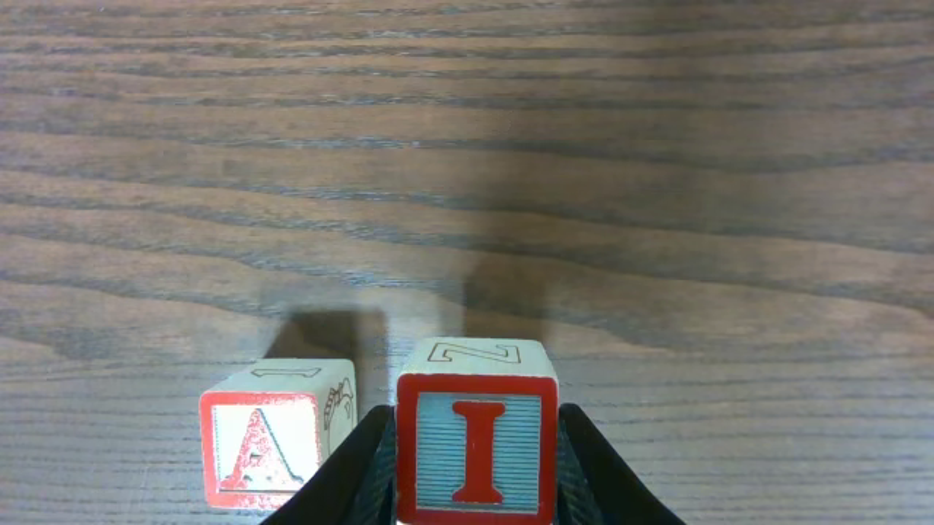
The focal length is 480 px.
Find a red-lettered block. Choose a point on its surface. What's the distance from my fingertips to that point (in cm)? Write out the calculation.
Where the fingertips would meet: pixel (465, 431), depth ≈ 9.5 cm
Red-lettered block: pixel (477, 384), depth ≈ 8.3 cm
Ahead = object depth - fingertip depth = 8.3 - 9.5 = -1.2 cm
Right of the fingertips ≈ 0.2 cm
Down from the fingertips ≈ -1.3 cm
Straight-line distance = √(ahead² + right² + down²) = √((-1.2)² + 0.2² + (-1.3)²) = 1.8 cm
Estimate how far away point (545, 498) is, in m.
0.081
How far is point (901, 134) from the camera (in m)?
0.129
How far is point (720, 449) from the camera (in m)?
0.138
